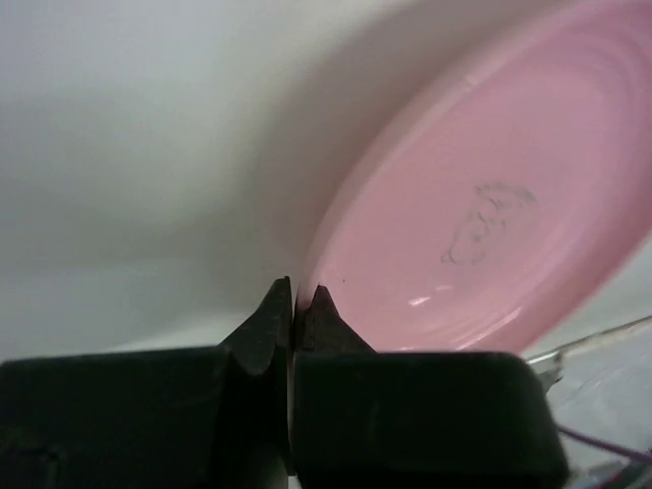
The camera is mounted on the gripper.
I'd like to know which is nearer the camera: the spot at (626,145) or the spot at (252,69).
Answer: Pretty sure it's the spot at (252,69).
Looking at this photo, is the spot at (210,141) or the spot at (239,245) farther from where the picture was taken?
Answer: The spot at (239,245) is the farther one.
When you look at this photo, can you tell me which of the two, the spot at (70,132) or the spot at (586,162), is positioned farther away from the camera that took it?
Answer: That would be the spot at (586,162).
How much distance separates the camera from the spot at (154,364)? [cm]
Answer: Somewhere near 3.4 cm.
